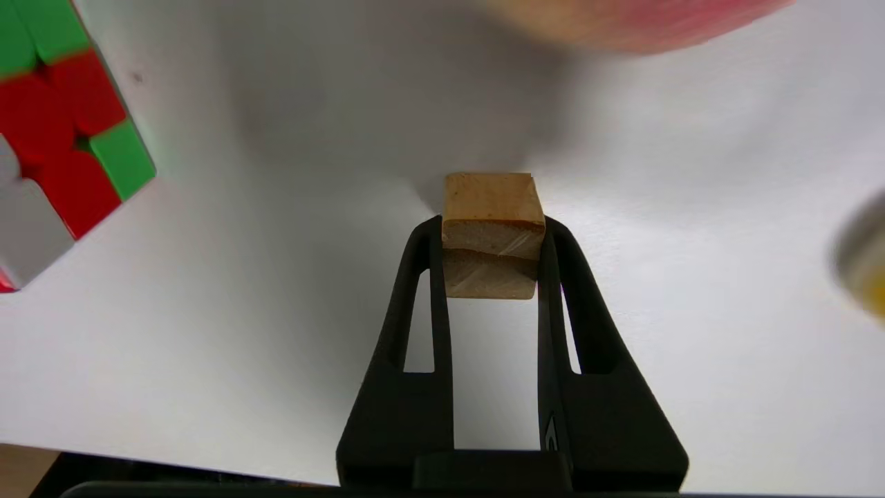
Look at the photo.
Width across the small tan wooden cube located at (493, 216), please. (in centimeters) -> 2.7 centimeters
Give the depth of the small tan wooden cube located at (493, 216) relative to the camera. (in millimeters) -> 118 millimeters
